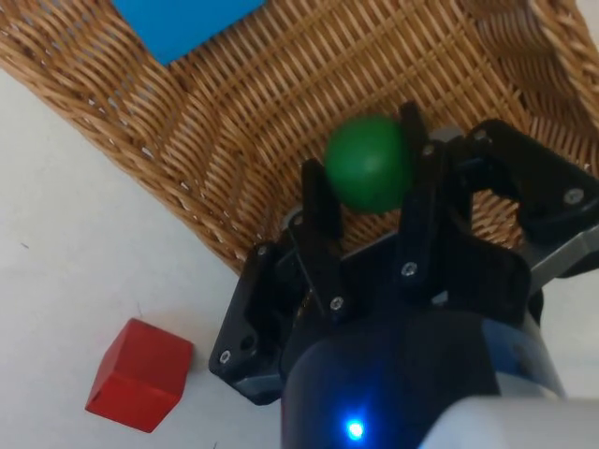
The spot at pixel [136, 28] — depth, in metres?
I'd say 0.213m.
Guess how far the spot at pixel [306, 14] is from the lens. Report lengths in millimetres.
263mm or so.
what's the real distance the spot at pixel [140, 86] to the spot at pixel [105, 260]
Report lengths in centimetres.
Close to 14.7cm.
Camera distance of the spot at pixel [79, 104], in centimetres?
About 24.1cm.
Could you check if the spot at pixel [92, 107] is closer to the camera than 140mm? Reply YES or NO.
NO
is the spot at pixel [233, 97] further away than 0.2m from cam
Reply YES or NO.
YES
